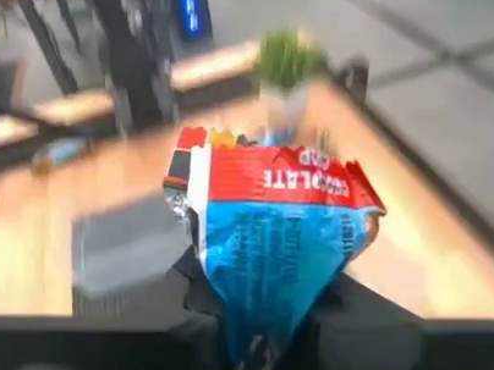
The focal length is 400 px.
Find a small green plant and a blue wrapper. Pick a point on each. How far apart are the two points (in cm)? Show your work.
Small green plant: pixel (286, 60), depth ≈ 64.6 cm
Blue wrapper: pixel (274, 257), depth ≈ 6.8 cm
Offset in the image plane ≈ 23.3 cm
Depth offset = 64.6 - 6.8 = 57.8 cm
Total distance = sqrt(offset in the image plane^2 + depth offset^2) = sqrt(23.3^2 + 57.8^2) = 62.3 cm
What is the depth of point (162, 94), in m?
0.789
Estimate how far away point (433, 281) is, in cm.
47.1
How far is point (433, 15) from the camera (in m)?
2.580
